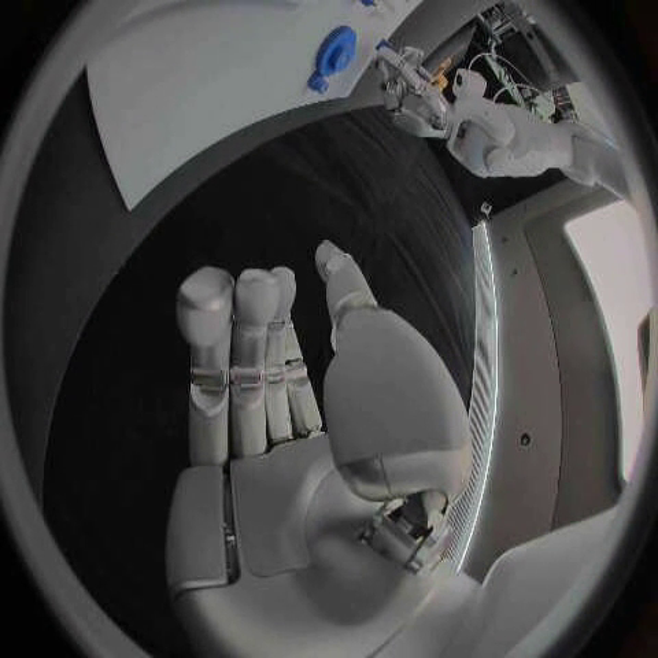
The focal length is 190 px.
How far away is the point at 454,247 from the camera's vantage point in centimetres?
141.9

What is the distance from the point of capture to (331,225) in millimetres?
694

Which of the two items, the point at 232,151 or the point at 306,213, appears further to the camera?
the point at 306,213

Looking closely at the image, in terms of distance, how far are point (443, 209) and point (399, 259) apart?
1.148m

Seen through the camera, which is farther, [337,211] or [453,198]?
[453,198]

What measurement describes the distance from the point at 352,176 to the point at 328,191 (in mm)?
220

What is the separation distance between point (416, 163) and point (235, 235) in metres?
1.678

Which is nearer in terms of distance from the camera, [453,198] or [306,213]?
[306,213]

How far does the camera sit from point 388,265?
83.6cm

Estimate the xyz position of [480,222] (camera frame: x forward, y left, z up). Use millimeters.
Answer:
(1913, -2242, 1216)

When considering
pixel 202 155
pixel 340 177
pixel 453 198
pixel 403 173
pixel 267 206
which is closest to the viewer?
pixel 202 155

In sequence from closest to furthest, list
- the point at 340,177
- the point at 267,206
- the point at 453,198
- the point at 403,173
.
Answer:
the point at 267,206
the point at 340,177
the point at 403,173
the point at 453,198

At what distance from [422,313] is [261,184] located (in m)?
0.920

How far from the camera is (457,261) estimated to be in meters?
1.398

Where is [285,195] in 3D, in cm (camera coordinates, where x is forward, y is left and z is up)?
(60.9, 14.0, 39.5)

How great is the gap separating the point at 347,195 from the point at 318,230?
10.32 inches

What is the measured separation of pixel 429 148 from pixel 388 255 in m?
2.062

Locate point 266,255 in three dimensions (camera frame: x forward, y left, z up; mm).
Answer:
(546, 178, 183)

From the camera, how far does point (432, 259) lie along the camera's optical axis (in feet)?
3.628

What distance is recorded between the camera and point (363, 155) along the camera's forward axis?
0.899 m

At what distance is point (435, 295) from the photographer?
1.045m

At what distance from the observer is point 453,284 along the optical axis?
1249 mm

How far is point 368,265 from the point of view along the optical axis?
0.763 metres
